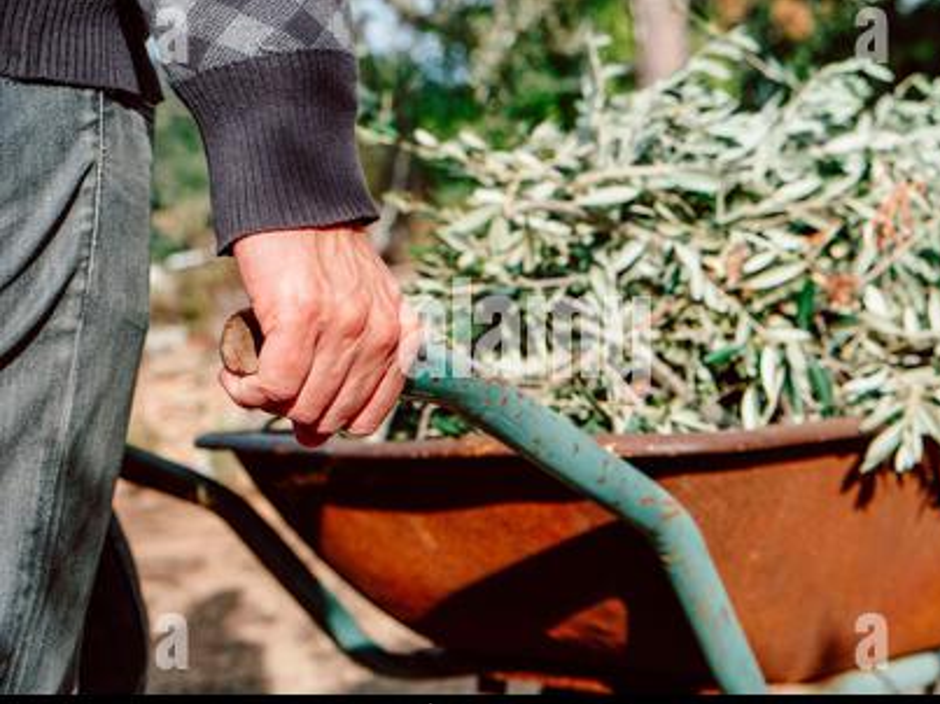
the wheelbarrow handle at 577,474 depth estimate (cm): 103.6
